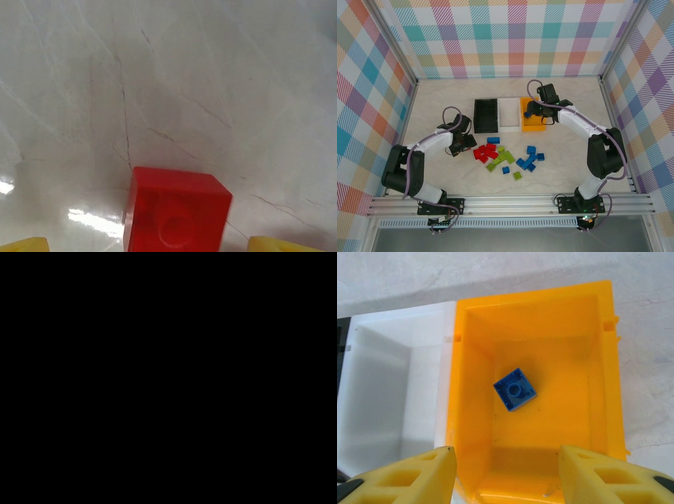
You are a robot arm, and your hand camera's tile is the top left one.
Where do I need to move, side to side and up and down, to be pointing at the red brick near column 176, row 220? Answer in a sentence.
Centering the claw on the red brick near column 176, row 220 means moving it 9 mm to the right and 14 mm up.
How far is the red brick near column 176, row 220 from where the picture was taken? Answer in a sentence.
The distance from the camera to the red brick near column 176, row 220 is 86 mm.
